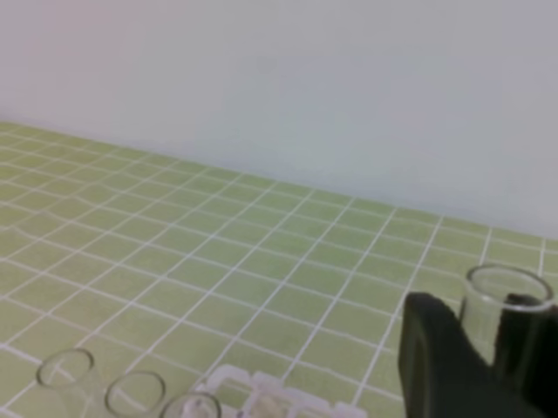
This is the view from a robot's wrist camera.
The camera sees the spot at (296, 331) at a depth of 39.0 centimetres.
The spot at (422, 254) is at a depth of 48.6 centimetres.
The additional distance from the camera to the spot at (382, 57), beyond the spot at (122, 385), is 17.9 centimetres.
